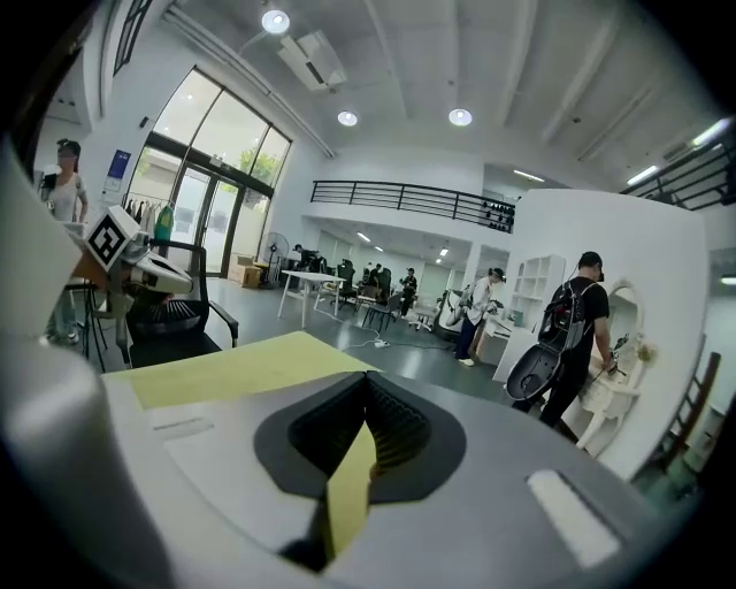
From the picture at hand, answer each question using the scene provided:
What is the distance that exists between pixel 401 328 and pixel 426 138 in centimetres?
525.1

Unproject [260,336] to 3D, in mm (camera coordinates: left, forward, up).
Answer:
(1336, 1910, -607)

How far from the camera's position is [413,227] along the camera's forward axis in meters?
4.116

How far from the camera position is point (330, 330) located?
263.5 cm

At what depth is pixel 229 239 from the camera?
353.9 centimetres

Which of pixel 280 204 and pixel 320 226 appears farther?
pixel 320 226

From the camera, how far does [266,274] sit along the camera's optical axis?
423.9 cm

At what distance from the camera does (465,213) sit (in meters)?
3.901

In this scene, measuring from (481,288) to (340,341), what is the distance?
2.195m

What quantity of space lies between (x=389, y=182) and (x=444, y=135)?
87.37 inches

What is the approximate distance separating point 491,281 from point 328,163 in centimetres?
585.0

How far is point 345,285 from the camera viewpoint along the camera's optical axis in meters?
3.737

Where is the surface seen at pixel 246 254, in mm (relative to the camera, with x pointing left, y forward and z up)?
(3286, 4099, 877)

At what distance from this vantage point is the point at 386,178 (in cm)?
448.3

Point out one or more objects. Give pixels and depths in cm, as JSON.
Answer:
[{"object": "spread tablecloth", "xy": [229, 369], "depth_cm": 34.2}]

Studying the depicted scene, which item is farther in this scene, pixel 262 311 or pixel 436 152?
pixel 436 152

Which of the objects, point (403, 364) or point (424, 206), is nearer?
point (403, 364)

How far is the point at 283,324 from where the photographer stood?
2.408 metres
